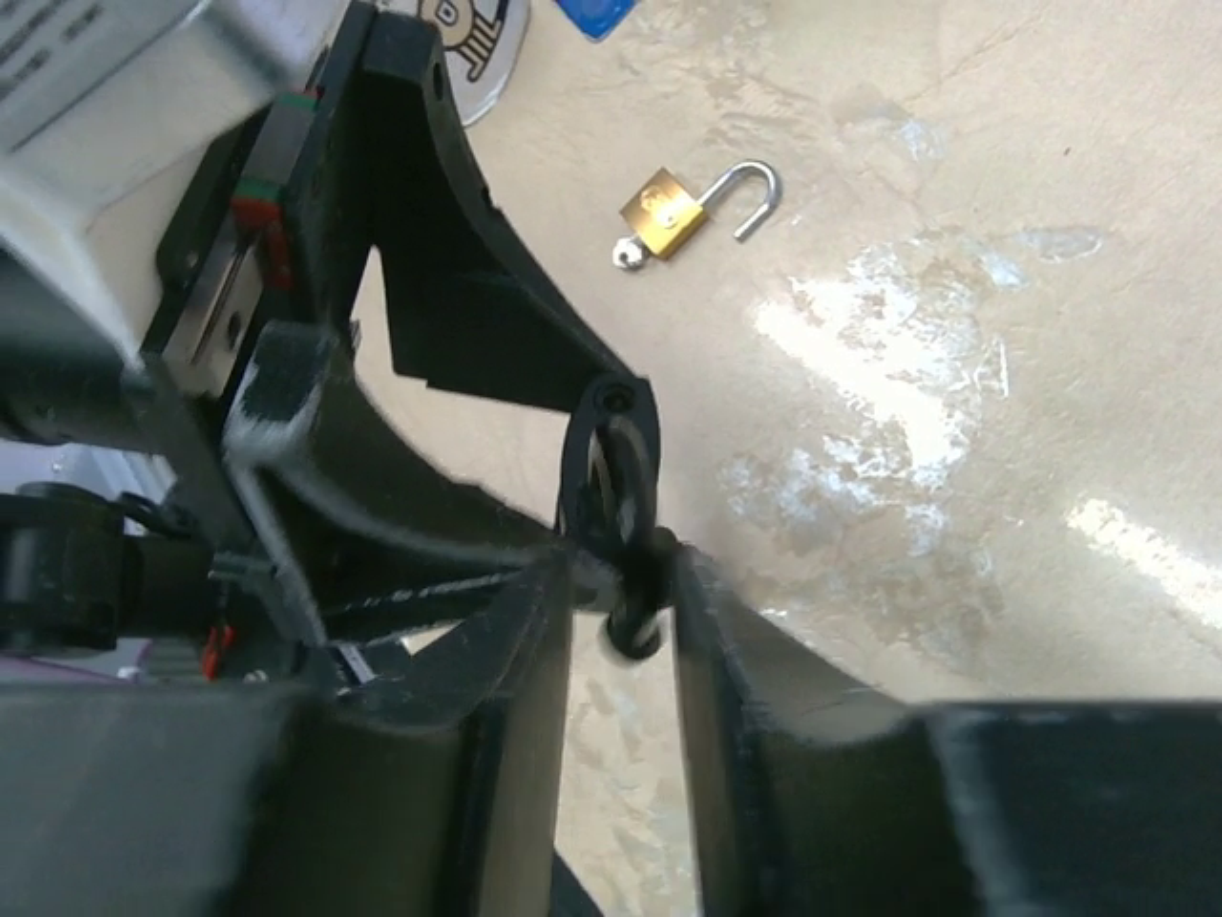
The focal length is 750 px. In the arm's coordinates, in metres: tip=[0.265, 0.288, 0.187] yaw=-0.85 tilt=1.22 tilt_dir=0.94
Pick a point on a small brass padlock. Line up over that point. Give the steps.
Small brass padlock: pixel (663, 214)
Going straight down, the gripper lands at: (855, 622)
Error right in the picture ≈ -0.072 m
Error up in the picture ≈ 0.197 m
Picture right, in the arm's axes = (cos(yaw), sin(yaw)) = (cos(-0.85), sin(-0.85)) = (0.660, -0.751)
Picture up, in the arm's axes = (-sin(yaw), cos(yaw)) = (0.751, 0.660)
Move = error right × picture right + error up × picture up = -0.072 × (0.660, -0.751) + 0.197 × (0.751, 0.660) = (0.100, 0.184) m
New position = tip + move = (0.265, 0.288) + (0.100, 0.184) = (0.365, 0.472) m
Distance to move = √(0.100² + 0.184²) = 0.209 m
Already lined up (within 0.02 m)? 0.209 ≥ 0.02, so no
